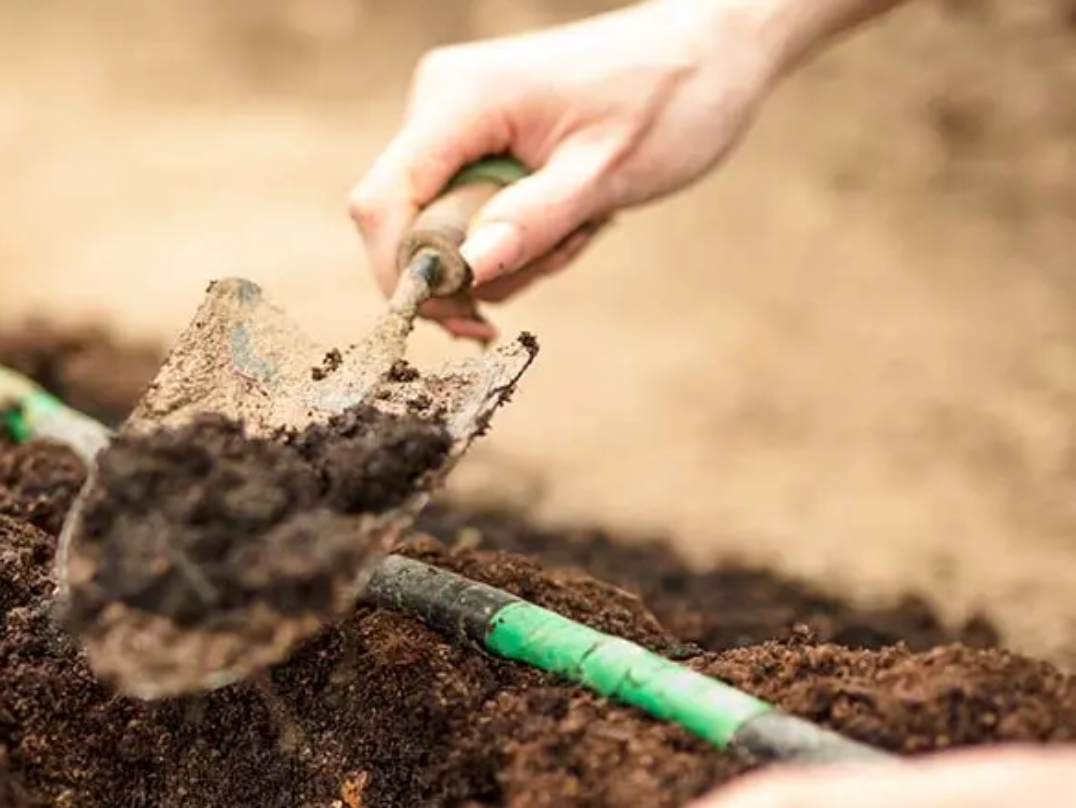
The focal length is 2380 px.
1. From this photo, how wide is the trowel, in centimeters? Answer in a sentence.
The trowel has a width of 7cm.
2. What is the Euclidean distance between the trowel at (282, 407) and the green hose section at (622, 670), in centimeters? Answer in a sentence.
Taking depth into account, the trowel at (282, 407) and the green hose section at (622, 670) are 11cm apart.
